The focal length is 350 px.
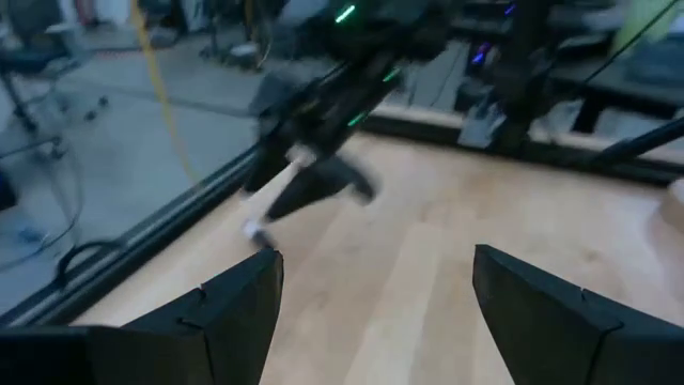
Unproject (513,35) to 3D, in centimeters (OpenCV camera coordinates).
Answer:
(24.6, -23.4, 50.1)

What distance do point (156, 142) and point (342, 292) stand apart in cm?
272.0

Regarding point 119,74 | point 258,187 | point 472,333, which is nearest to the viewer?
point 472,333

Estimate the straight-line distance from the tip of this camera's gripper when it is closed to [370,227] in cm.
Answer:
33.4

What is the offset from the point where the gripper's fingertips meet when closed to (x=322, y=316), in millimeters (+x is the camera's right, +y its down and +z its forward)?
(-32, 95, 220)

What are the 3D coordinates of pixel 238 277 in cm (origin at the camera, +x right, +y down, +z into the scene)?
(-2.5, 1.9, 8.0)

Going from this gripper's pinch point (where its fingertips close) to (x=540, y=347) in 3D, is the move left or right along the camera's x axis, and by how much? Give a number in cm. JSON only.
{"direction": "right", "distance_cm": 3.2}

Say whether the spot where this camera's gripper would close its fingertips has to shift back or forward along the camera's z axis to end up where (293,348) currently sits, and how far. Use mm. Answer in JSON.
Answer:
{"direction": "forward", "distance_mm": 191}

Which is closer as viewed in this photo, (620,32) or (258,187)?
(258,187)

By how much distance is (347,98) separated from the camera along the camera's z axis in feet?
1.117

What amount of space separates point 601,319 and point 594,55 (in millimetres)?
1189

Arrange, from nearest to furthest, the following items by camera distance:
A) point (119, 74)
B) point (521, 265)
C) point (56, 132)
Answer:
point (521, 265) < point (56, 132) < point (119, 74)

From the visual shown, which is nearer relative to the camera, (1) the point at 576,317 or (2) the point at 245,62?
(1) the point at 576,317

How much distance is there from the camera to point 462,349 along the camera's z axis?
0.302 metres

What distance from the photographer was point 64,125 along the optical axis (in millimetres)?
2839

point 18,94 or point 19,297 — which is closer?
point 19,297

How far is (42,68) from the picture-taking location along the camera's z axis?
268.6 centimetres

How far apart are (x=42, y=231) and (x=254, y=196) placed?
1.888 metres

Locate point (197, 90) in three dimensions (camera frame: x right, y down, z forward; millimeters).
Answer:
(-1550, -1110, 3616)

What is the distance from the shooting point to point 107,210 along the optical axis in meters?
1.898

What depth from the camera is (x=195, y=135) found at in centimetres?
273.1

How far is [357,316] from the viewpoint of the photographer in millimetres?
330

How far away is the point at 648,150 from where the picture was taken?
20.09 inches

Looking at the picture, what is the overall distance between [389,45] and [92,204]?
2188 mm

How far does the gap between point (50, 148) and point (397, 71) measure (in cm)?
302.4

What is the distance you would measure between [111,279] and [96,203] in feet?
6.494

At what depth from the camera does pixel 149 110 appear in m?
3.149
